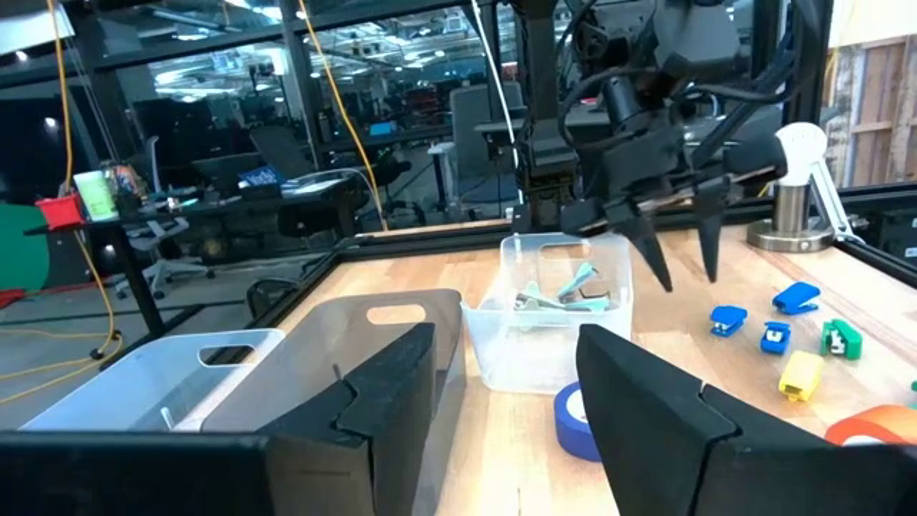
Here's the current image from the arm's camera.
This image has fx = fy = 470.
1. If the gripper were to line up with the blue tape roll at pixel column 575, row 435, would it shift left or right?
Right.
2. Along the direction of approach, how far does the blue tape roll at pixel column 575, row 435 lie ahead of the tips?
17.6 cm along the approach axis.
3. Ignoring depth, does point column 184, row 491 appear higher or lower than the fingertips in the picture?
Point column 184, row 491 is lower in the picture.
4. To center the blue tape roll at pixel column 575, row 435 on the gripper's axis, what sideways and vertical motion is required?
Go 7.1 cm right and 17.6 cm down.
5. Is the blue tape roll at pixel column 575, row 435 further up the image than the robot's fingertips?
No.
